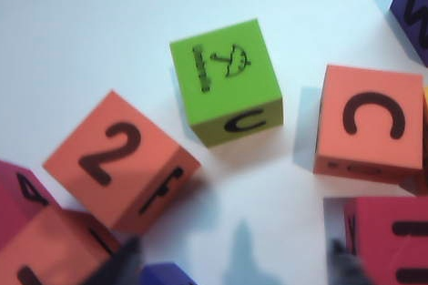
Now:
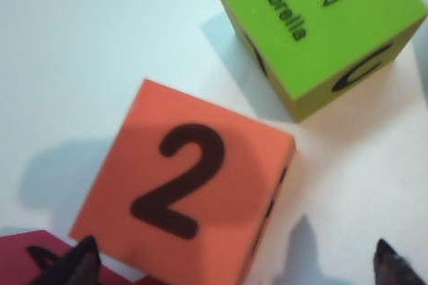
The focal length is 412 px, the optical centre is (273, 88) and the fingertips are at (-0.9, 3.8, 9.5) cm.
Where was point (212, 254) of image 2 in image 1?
[113, 198]
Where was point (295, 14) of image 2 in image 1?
[207, 76]
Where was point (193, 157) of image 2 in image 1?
[121, 142]
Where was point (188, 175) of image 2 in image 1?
[116, 151]
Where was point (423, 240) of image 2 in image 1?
[255, 244]
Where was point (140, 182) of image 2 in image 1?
[88, 148]
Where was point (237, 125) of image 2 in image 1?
[151, 131]
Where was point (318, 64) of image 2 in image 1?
[210, 109]
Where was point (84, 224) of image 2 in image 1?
[50, 162]
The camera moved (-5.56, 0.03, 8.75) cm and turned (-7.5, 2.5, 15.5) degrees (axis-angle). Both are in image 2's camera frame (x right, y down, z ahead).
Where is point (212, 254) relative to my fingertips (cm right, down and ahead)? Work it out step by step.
Same point in image 1: (113, 198)
Lens distortion: small
Corrected for the turn = (113, 198) rotated by (7.5, -2.5, -15.5) degrees = (125, 184)
Disparity in x = 125 − 212 = -87 px
Pixels from centre = 125 − 273 = -148 px
Depth = (focal length × move right − pixels from centre × move ahead) ÷ disparity = (412 × (-5.56) − (-148) × 8.75) ÷ (-87) = (-2290.72 − (-1295)) ÷ (-87) = -995.72 ÷ (-87) = 11.4 cm
Right of the camera = (x − centre x) × depth ÷ focal length = (212 − 273) × 11.4 ÷ 412 = -1.7 cm
Down from the camera = (y − centre y) × depth ÷ focal length = (254 − 88) × 11.4 ÷ 412 = 4.6 cm
From the fingertips = (right, down, depth) − fingertips = (-1.7, 4.6, 11.4) − (-0.9, 3.8, 9.5) = (-0.8, 0.8, 1.9) cm
Would closing now pinch that exact spot? maybe
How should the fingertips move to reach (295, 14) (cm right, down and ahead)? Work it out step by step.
Same point in image 1: (207, 76)
Lens distortion: small
Corrected for the turn = (207, 76) rotated by (7.5, -2.5, -15.5) degrees = (180, 43)
Disparity in x = 180 − 295 = -115 px
Pixels from centre = 180 − 273 = -93 px
Depth = (focal length × move right − pixels from centre × move ahead) ÷ disparity = (412 × (-5.56) − (-93) × 8.75) ÷ (-115) = (-2290.72 − (-813.75)) ÷ (-115) = -1476.97 ÷ (-115) = 12.8 cm
Right of the camera = (x − centre x) × depth ÷ focal length = (295 − 273) × 12.8 ÷ 412 = 0.7 cm
Down from the camera = (y − centre y) × depth ÷ focal length = (14 − 88) × 12.8 ÷ 412 = -2.3 cm
From the fingertips = (right, down, depth) − fingertips = (0.7, -2.3, 12.8) − (-0.9, 3.8, 9.5) = (1.6, -6.1, 3.3) cm
Would closing now pinch that exact spot? no
